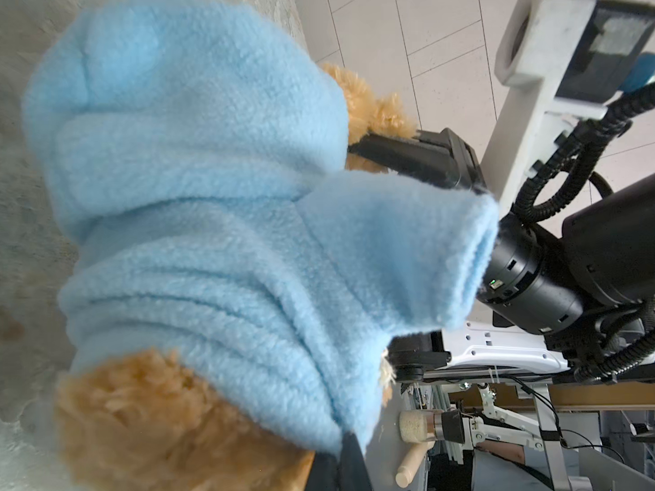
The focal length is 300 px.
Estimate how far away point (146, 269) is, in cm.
7.9
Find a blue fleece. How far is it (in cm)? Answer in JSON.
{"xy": [260, 259], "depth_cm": 8.1}
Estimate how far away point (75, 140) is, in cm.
8.5
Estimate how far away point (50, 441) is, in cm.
15.3
